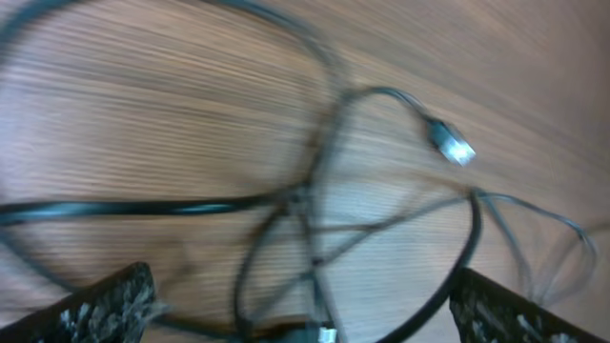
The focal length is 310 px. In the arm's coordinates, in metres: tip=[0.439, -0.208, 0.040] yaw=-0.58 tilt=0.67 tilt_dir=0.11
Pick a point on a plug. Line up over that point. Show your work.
Plug: pixel (445, 137)
Going straight down, the gripper lands at: (242, 241)
Gap right in the image ≈ 0.131 m
Gap up in the image ≈ 0.051 m
Image right, in the arm's axes = (cos(yaw), sin(yaw)) = (cos(-0.58), sin(-0.58)) = (0.836, -0.548)
Image up, in the arm's axes = (-sin(yaw), cos(yaw)) = (0.548, 0.836)
Move = gap right × image right + gap up × image up = 0.131 × (0.836, -0.548) + 0.051 × (0.548, 0.836) = (0.137, -0.029) m
Target = tip + move = (0.439, -0.208) + (0.137, -0.029) = (0.576, -0.237) m
Distance to move = √(0.137² + (-0.029)²) = 0.140 m
Lined up already (within 0.02 m)? 0.140 ≥ 0.02, so no
